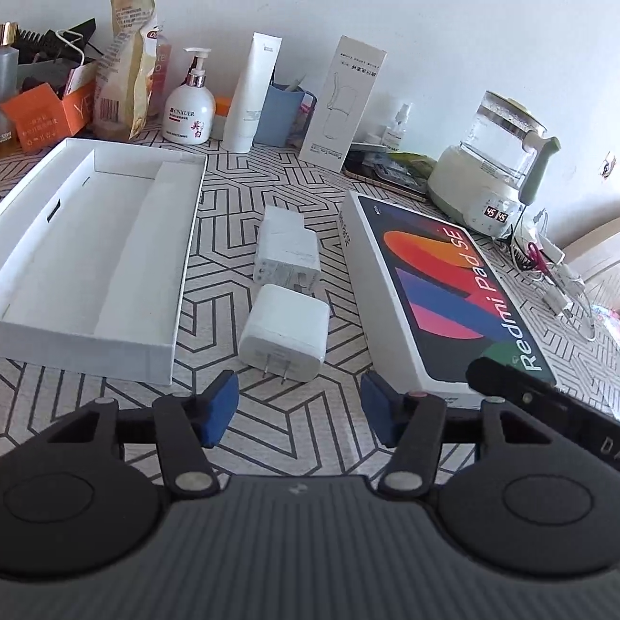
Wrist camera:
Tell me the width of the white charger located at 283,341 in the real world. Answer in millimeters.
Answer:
approximately 52 millimeters
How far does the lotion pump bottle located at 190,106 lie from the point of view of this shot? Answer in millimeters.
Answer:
approximately 429 millimeters
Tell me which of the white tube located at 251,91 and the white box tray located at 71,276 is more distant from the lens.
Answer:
the white tube
